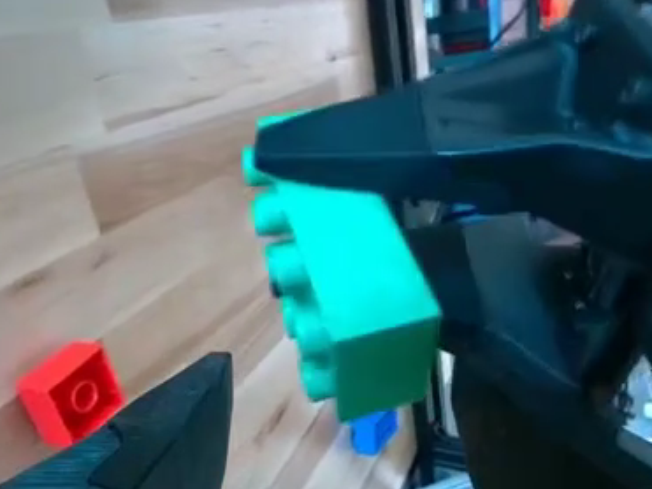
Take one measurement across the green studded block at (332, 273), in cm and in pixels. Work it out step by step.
Physical size: about 2.7 cm
Edge pixels: (277, 291), (408, 250)
Size in the image = sqrt((408 - 277)^2 + (291 - 250)^2) = 137 px
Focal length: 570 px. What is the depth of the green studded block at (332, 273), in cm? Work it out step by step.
Depth = focal length * physical size / size in the image = 570 * 2.7 / 137 = 11.2 cm
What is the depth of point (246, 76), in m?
0.365
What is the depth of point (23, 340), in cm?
23.4
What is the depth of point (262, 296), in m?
0.396
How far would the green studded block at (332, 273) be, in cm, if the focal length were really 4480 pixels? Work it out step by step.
Depth = focal length * physical size / size in the image = 4480 * 2.7 / 137 = 88.3 cm
